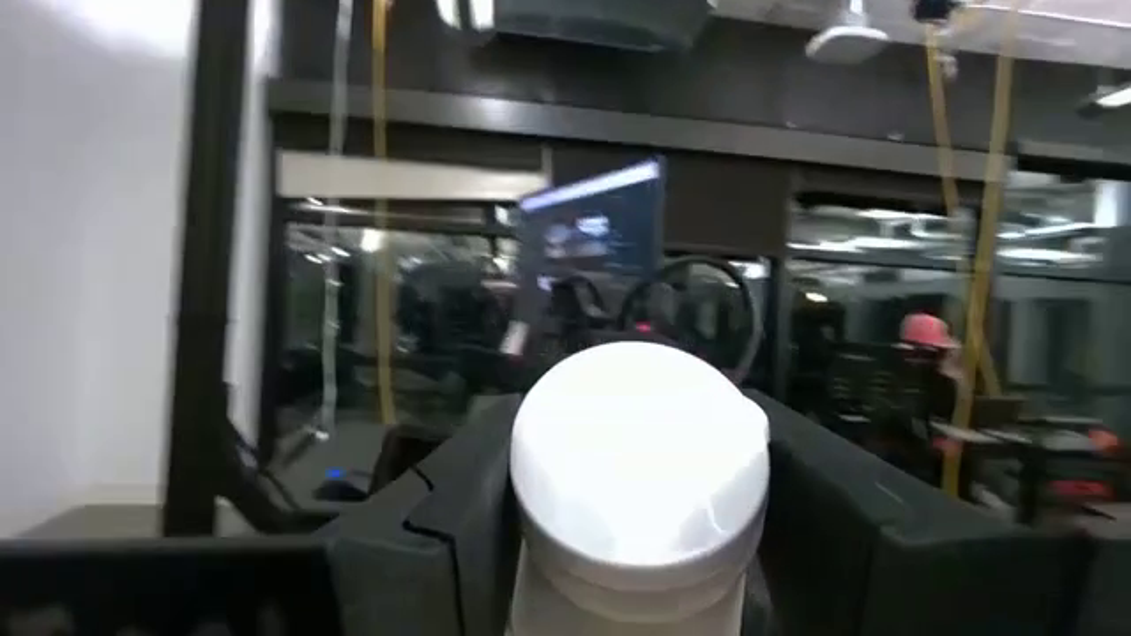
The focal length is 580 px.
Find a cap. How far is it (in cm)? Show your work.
Pixel: (640, 463)
Edges: (512, 475), (766, 487)
Size in the image = sqrt((766 - 512)^2 + (487 - 475)^2) = 254 px
Physical size: about 3.7 cm
Depth = focal length * physical size / size in the image = 580 * 3.7 / 254 = 8.4 cm
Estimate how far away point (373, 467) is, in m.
1.055
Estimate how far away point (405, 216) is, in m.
3.323
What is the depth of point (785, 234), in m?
3.461
